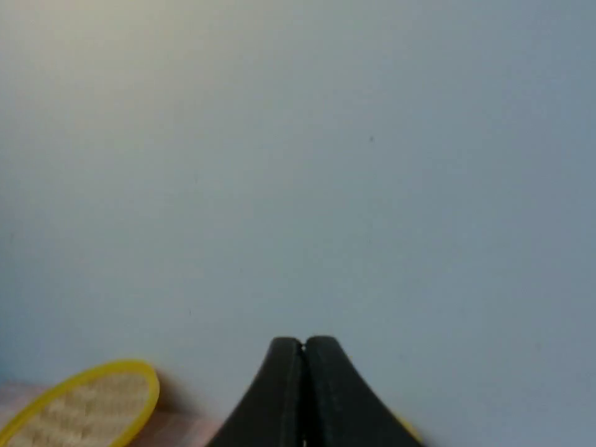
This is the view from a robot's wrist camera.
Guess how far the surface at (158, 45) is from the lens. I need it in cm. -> 48
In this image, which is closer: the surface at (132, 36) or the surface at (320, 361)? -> surface at (320, 361)
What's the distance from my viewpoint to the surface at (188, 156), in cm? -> 49
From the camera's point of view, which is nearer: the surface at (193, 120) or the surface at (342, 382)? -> surface at (342, 382)
